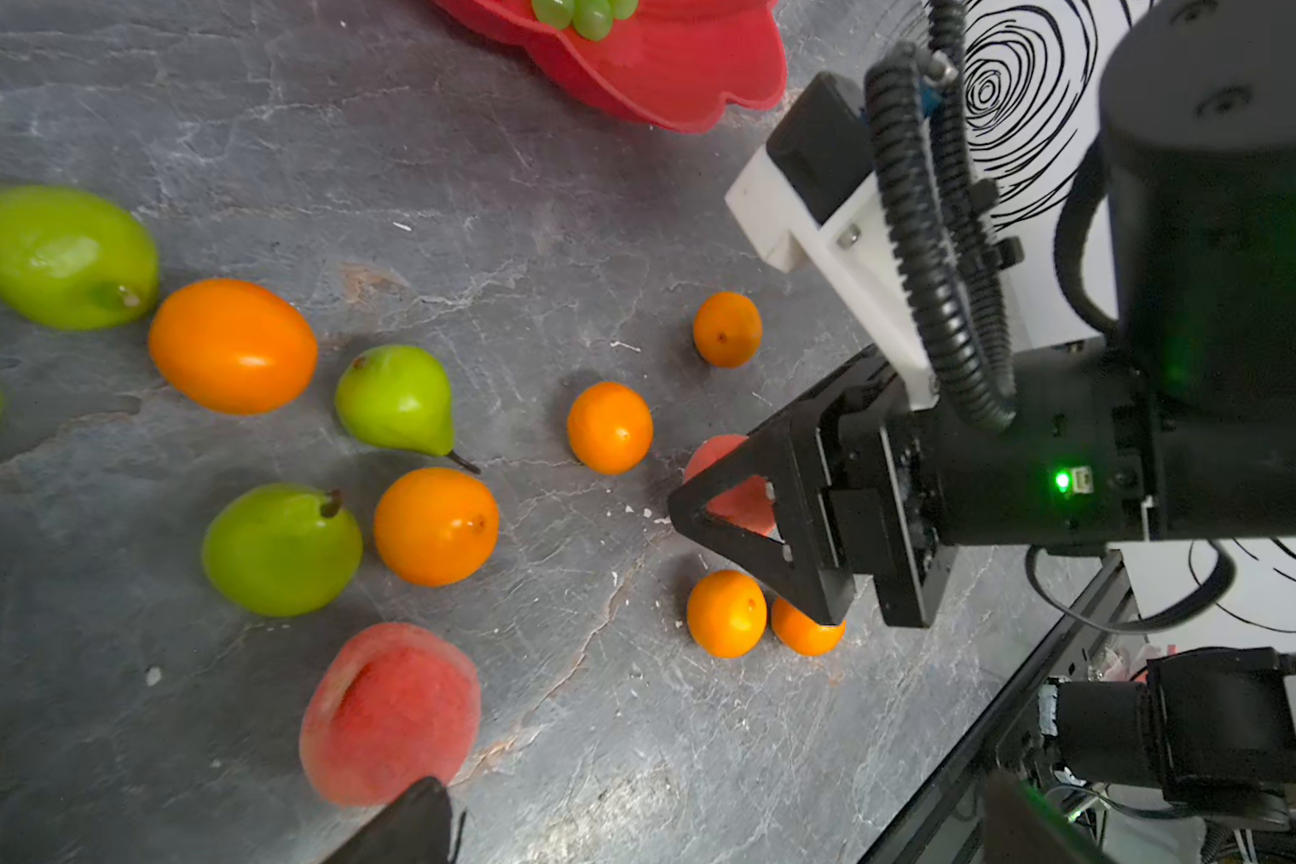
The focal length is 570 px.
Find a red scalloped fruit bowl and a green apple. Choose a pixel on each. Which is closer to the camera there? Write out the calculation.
Red scalloped fruit bowl: pixel (694, 55), depth ~ 30.4 cm
Green apple: pixel (285, 539), depth ~ 13.4 cm
Depths: 13.4 < 30.4
Closer: green apple
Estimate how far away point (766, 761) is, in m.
0.25
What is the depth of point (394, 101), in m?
0.21
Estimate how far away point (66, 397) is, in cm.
13.8
